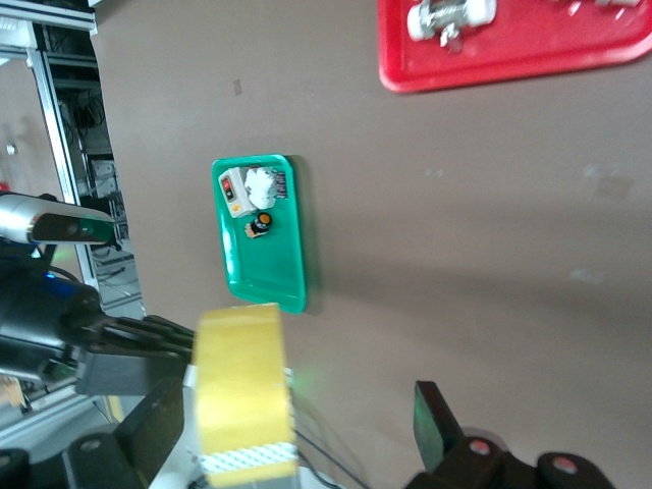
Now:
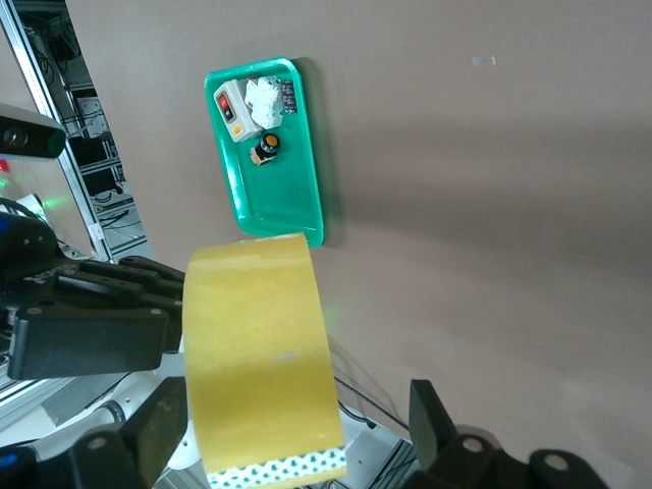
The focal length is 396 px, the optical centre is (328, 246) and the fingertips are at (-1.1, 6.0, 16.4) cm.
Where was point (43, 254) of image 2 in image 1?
[92, 310]
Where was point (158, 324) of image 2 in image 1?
[174, 362]
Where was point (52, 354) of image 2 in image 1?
[105, 377]
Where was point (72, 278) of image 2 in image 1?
[115, 328]
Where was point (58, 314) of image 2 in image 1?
[110, 351]
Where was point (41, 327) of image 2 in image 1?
[100, 359]
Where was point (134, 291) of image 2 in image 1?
[157, 340]
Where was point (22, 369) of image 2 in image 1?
[86, 387]
